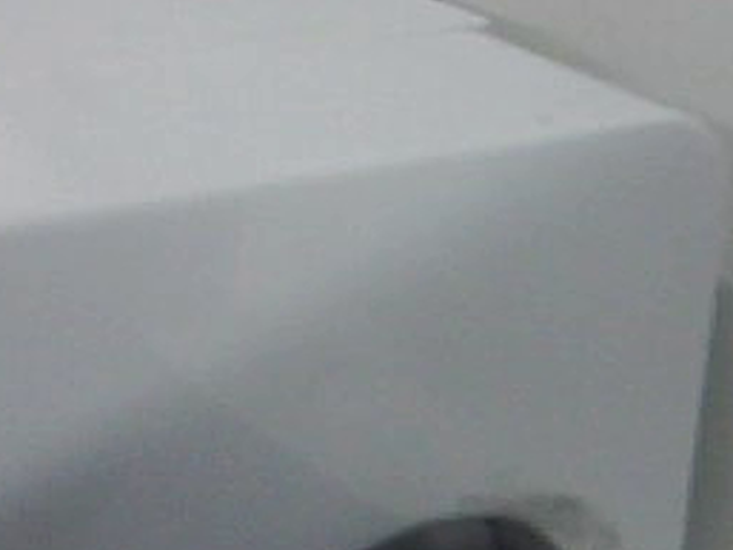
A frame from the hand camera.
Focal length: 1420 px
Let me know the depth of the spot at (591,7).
It's about 0.145 metres away.
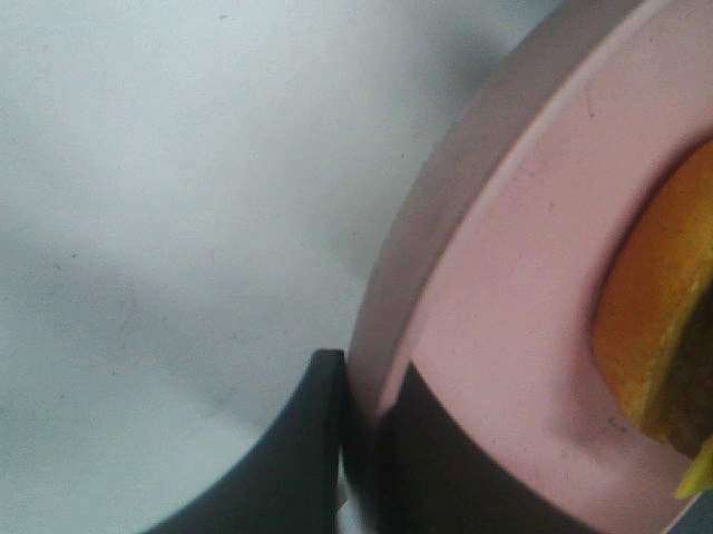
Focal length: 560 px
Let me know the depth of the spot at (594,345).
It's about 0.141 metres away.
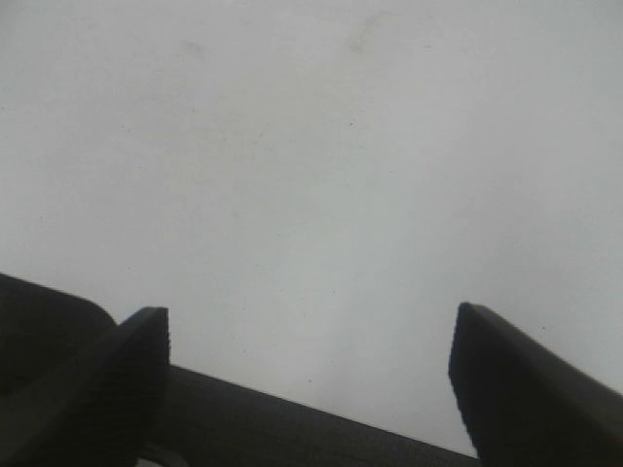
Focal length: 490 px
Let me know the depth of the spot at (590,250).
It's about 0.406 metres away.
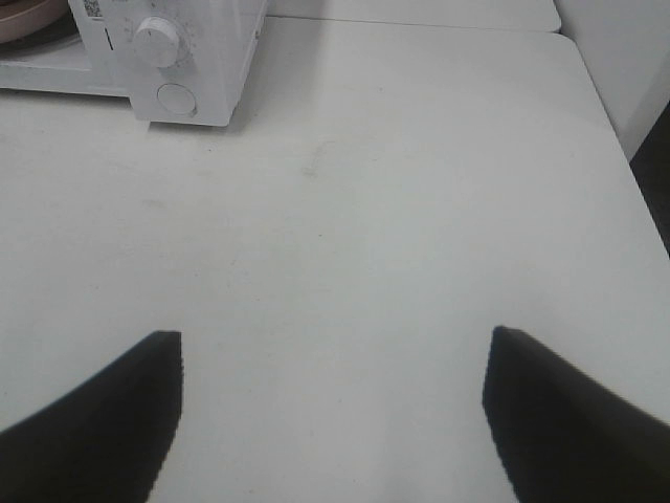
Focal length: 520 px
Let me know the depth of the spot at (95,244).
It's about 0.441 metres away.
